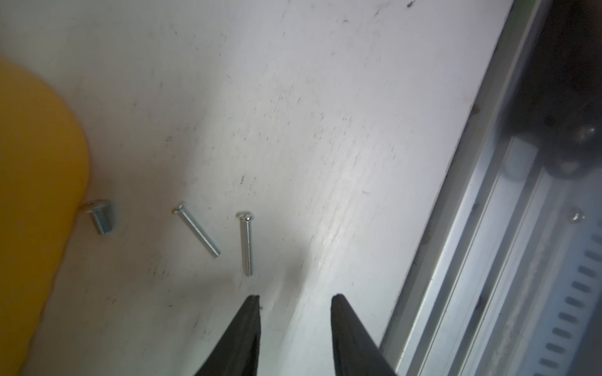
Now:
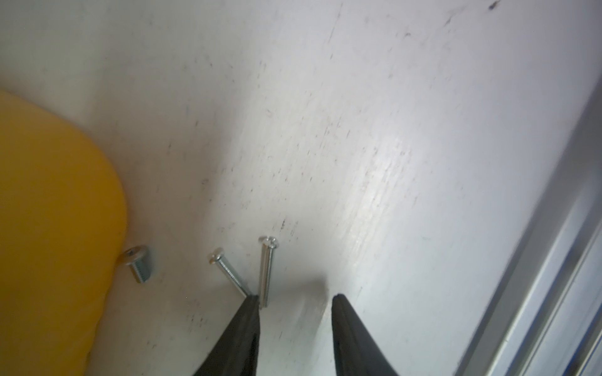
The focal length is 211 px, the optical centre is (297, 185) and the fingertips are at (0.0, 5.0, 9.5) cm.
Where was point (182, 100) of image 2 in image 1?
[148, 63]
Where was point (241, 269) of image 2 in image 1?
[204, 222]
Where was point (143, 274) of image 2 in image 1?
[104, 226]
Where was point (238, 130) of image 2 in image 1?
[201, 93]
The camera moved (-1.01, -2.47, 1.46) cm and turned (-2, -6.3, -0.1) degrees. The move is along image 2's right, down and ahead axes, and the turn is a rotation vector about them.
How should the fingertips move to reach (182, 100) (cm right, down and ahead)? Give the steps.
Match in image 1: (148, 63)
Lens distortion: small, but non-square pixels can throw off triangulation
Depth by eye ~ 9.5 cm
Right of the camera ~ -5.2 cm
Down from the camera ~ -3.6 cm
Offset = (right, down, depth) - fingertips = (-5.2, -3.6, 9.5) - (0.0, 5.0, 9.5) = (-5.2, -8.6, 0.0) cm
Between the fingers? no
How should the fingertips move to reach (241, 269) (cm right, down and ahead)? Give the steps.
Match in image 1: (204, 222)
Lens distortion: small
Corrected for the turn = (204, 222) rotated by (2, 6.3, 0.1) degrees = (231, 213)
Disparity in y = 213 - 269 = -56 px
Pixels from centre = 213 - 185 = 28 px
Depth = (focal length * move down - pixels from centre * move ahead) / disparity = (211 * (-2.47) - 28 * 1.46) / (-56) = (-521.17 - 40.88) / (-56) = -562.05 / (-56) = 10.0 cm
Right of the camera ~ -2.6 cm
Down from the camera ~ 3.8 cm
Offset = (right, down, depth) - fingertips = (-2.6, 3.8, 10.0) - (0.0, 5.0, 9.5) = (-2.6, -1.2, 0.5) cm
Between the fingers? maybe
